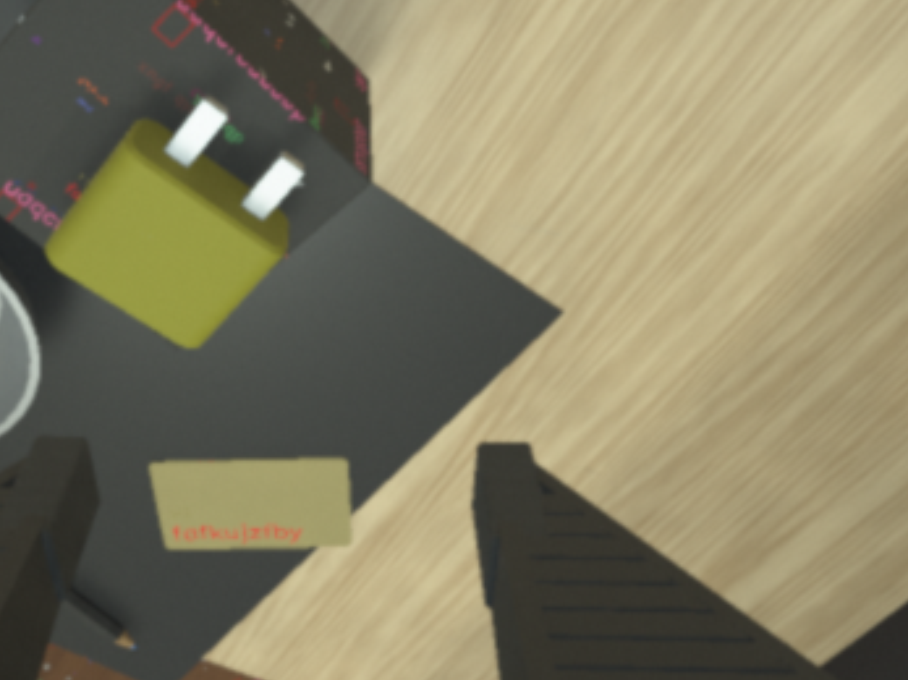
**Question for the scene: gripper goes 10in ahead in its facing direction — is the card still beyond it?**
no

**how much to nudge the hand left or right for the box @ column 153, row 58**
left 1.6in

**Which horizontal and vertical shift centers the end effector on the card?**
left 1.5in, down 8.5in

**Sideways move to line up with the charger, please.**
left 1.4in

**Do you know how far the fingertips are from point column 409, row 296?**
about 8.8in

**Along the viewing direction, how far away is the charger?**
about 7.9in

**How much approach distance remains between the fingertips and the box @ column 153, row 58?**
about 4.6in

